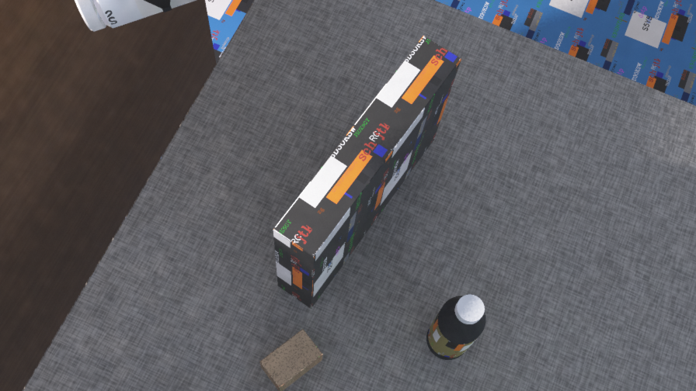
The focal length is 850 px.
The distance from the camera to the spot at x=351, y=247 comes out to 106.2 centimeters.
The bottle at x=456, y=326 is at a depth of 93.7 centimeters.
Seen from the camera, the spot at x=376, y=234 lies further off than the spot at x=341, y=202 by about 21.6 centimeters.
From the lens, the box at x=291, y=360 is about 100.1 centimeters away.
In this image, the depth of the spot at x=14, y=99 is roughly 107.3 centimeters.
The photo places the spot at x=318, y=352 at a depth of 100.7 centimeters.
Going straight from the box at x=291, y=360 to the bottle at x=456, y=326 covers 20.3 centimeters.
